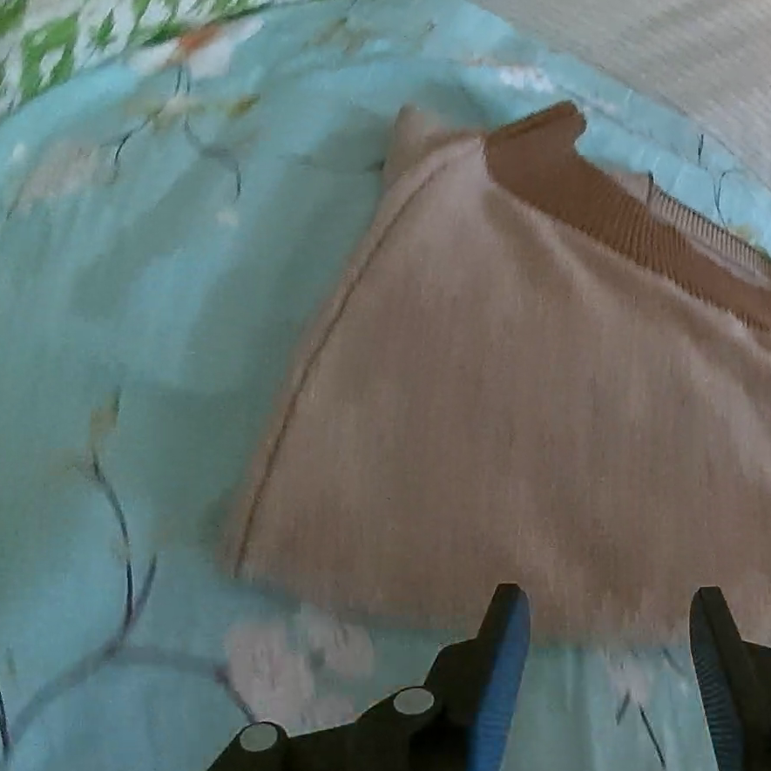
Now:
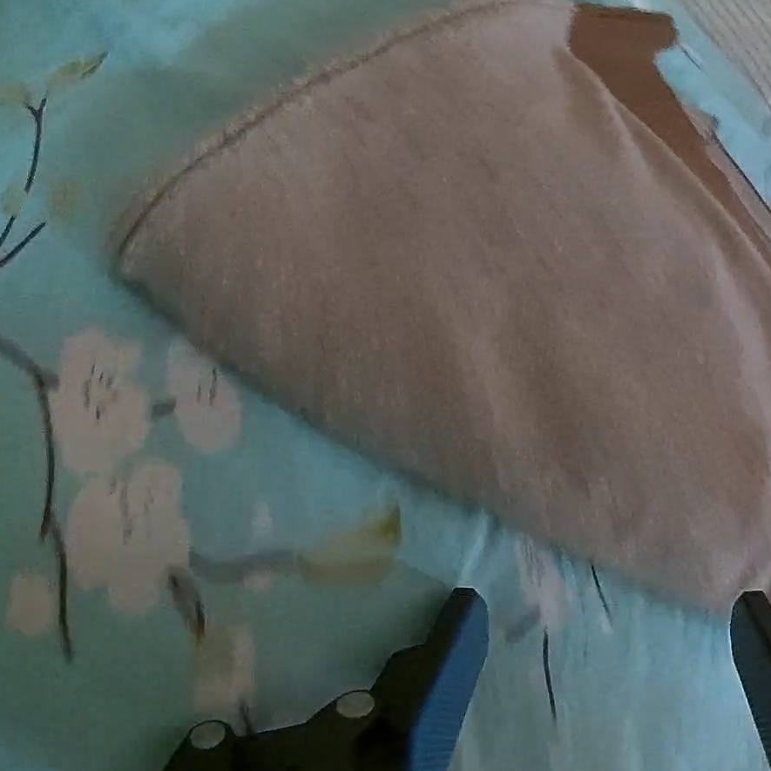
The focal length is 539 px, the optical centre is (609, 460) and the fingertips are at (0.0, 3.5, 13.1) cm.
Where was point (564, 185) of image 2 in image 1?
[540, 352]
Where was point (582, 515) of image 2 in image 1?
[638, 614]
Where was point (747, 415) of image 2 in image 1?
[751, 482]
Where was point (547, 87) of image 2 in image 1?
[494, 268]
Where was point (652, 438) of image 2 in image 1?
[673, 535]
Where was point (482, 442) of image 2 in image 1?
[550, 606]
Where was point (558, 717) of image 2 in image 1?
[667, 766]
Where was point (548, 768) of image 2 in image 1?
out of view
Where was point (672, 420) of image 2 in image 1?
[685, 513]
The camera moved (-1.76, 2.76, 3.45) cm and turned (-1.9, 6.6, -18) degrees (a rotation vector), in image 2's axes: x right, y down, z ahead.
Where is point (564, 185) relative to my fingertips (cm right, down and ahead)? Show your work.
Same point in image 1: (540, 352)
Lens distortion: too large to triangulate
Depth: about 15.1 cm
Right of the camera: about -1.4 cm
Down from the camera: about -8.5 cm
From the fingertips = (right, down, depth) - fingertips = (-1.4, -8.5, 15.1) - (0.0, 3.5, 13.1) = (-1.4, -12.0, 2.0) cm
Between the fingers? no
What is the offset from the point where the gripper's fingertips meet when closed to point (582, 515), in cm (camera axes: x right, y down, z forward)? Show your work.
Same point in image 1: (638, 614)
Lens distortion: too large to triangulate
Depth: about 13.8 cm
Right of the camera = (x - centre x) * depth / focal length = (582 - 609) * 13.8 / 539 = -0.7 cm
Down from the camera = (y - centre y) * depth / focal length = (515 - 460) * 13.8 / 539 = 1.4 cm
From the fingertips = (right, down, depth) - fingertips = (-0.7, 1.4, 13.8) - (0.0, 3.5, 13.1) = (-0.7, -2.1, 0.7) cm
Between the fingers? maybe
